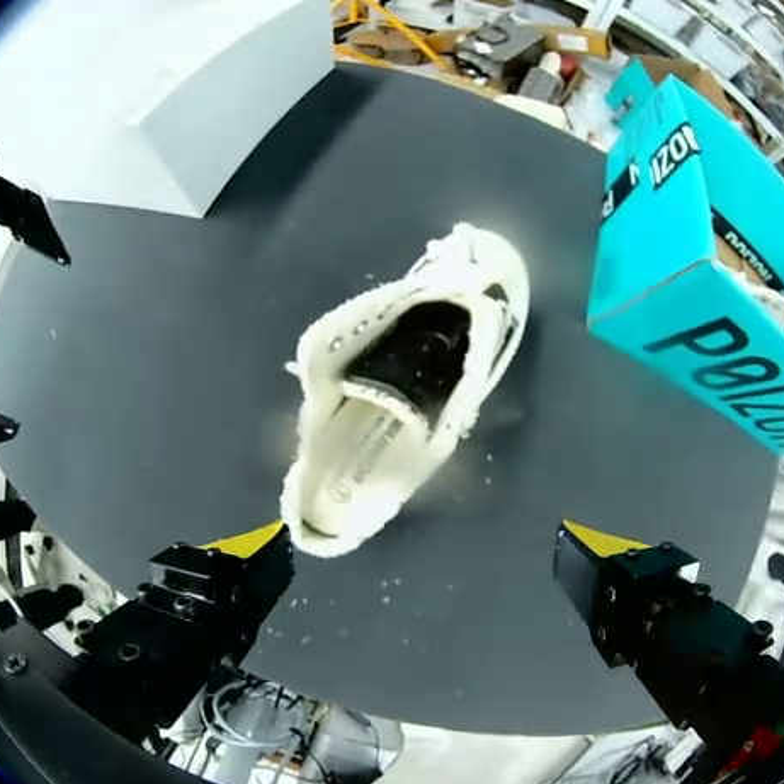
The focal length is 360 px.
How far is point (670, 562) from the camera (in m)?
0.065
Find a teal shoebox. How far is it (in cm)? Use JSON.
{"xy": [694, 199], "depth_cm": 16.0}
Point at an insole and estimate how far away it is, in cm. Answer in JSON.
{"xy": [366, 451], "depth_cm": 24.2}
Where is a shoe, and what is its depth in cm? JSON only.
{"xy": [397, 369], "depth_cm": 19.9}
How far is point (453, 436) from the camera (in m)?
0.178
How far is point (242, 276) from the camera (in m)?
0.268
